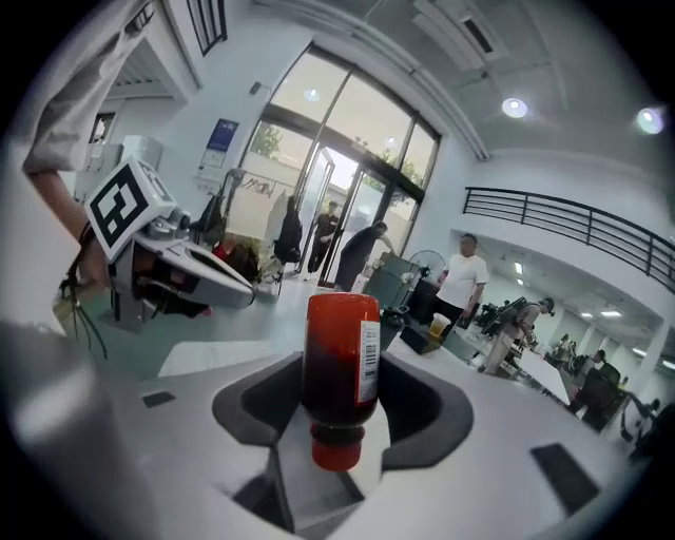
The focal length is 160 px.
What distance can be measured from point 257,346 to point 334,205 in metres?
2.74

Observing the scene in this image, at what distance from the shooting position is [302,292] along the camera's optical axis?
9.041ft

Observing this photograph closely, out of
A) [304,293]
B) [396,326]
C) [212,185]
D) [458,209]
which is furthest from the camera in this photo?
[458,209]

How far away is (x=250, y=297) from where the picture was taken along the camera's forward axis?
16.9cm

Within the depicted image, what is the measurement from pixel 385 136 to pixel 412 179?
1.16 meters

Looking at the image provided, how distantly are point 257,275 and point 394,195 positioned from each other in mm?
3068

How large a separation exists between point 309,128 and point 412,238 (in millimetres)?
3089

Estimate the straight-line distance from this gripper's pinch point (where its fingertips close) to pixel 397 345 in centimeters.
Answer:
70.9

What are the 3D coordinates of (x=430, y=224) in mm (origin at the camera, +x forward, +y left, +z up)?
(3349, -2113, 1146)

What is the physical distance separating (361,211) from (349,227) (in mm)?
386

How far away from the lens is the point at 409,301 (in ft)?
11.38

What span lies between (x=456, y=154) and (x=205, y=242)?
5521mm

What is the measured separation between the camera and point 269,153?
2.04m

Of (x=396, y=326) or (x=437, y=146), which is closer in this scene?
(x=396, y=326)

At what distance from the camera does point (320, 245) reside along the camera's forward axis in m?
2.92

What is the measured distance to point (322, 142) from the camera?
2212 millimetres

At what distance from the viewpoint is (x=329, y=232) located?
2872mm

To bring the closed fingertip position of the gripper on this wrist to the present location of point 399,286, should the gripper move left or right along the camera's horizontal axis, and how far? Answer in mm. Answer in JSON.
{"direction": "right", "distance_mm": 815}

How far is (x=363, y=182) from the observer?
2.73m

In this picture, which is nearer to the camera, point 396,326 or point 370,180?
point 396,326

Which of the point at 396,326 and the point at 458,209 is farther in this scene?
the point at 458,209

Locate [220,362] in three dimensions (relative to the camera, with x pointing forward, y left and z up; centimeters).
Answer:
(31.8, 30.3, -22.7)

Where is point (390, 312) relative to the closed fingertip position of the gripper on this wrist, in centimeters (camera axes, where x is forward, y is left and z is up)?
(36.4, -16.2, -6.9)

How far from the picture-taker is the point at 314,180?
8.065ft

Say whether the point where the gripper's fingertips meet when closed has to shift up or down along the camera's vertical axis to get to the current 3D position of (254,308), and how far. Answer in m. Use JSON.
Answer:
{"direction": "down", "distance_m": 0.399}

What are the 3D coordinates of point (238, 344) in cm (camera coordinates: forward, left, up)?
(39.5, 29.4, -20.7)

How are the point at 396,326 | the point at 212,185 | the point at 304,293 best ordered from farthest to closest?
the point at 304,293
the point at 212,185
the point at 396,326
